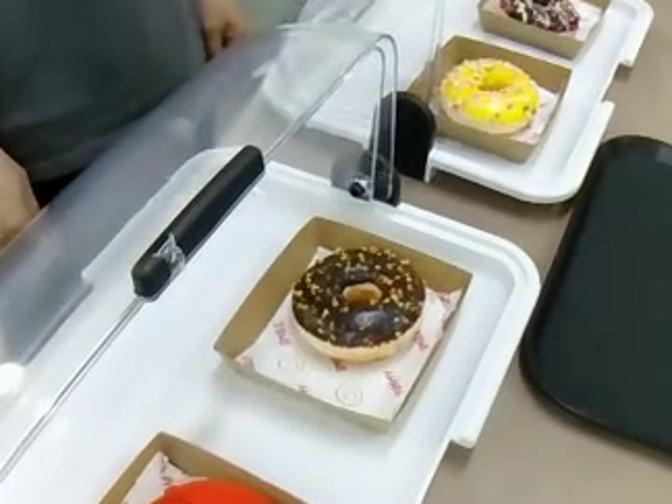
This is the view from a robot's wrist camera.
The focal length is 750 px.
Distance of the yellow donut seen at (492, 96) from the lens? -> 27.3 inches
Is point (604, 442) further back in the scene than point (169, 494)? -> yes
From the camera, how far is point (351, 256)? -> 21.6 inches
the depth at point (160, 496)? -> 16.0 inches
